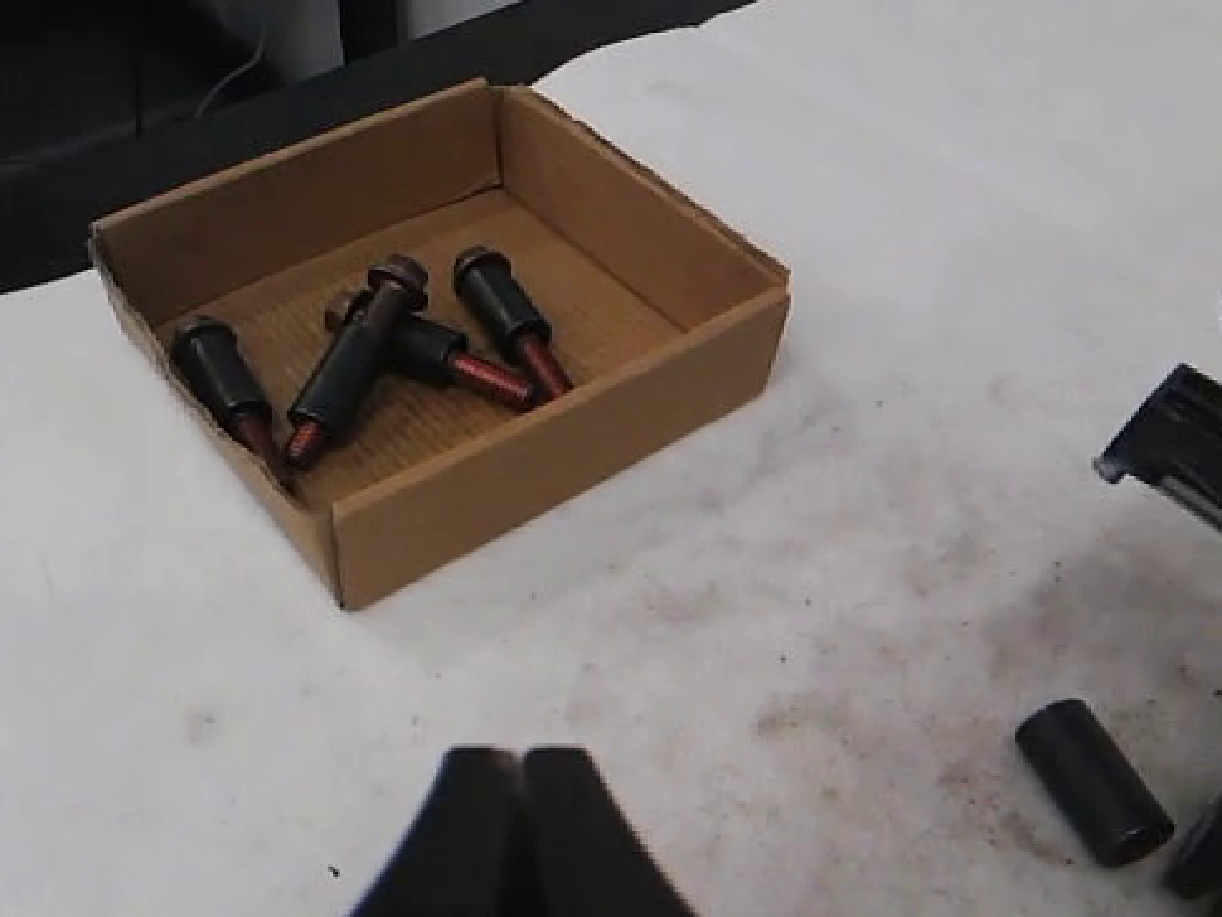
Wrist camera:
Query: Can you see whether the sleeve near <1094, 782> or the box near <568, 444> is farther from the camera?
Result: The box
